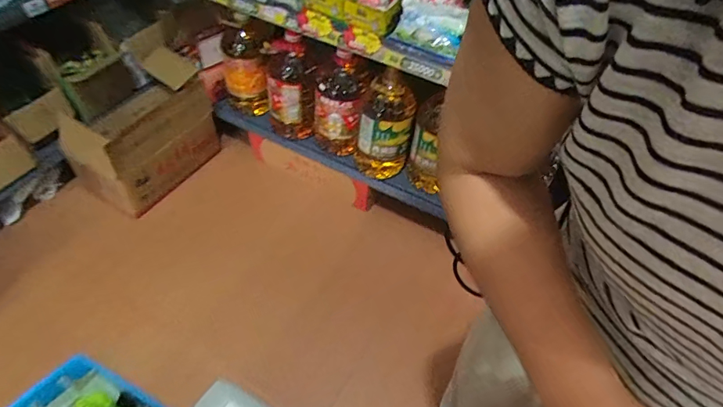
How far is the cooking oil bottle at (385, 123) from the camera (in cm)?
130.7
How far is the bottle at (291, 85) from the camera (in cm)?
141.2
